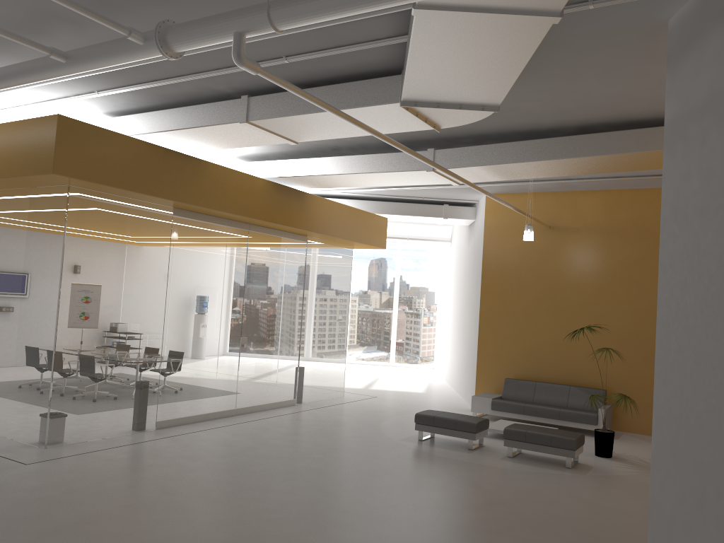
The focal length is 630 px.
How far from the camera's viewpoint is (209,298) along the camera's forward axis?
1006cm

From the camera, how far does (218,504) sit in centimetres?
609

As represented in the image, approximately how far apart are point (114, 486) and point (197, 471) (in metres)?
0.99

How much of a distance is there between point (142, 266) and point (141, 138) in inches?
70.5

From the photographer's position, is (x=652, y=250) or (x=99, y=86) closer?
(x=99, y=86)

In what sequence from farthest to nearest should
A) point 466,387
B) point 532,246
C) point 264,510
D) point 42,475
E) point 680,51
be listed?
1. point 466,387
2. point 532,246
3. point 42,475
4. point 264,510
5. point 680,51

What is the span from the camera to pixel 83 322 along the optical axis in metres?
8.12

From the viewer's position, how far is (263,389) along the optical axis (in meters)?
11.3

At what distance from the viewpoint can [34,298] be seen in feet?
26.4

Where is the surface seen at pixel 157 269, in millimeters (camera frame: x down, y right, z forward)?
(-26, -2980, 9128)

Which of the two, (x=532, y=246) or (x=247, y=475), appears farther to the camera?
(x=532, y=246)

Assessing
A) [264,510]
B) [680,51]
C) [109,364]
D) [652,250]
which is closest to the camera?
[680,51]

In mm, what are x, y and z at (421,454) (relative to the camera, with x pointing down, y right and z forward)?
(2539, 820, 8710)

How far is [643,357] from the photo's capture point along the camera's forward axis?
37.4ft

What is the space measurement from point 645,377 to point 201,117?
885cm

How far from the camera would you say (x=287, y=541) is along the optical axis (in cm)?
526

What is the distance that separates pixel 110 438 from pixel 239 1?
6040 mm

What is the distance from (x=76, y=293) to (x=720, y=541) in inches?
288

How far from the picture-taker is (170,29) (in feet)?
16.2

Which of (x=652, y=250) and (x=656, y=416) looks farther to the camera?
(x=652, y=250)

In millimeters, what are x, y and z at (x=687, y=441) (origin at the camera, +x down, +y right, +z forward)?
(1196, 2289, 4408)

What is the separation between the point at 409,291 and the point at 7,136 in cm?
1492

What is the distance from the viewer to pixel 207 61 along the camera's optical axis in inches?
264
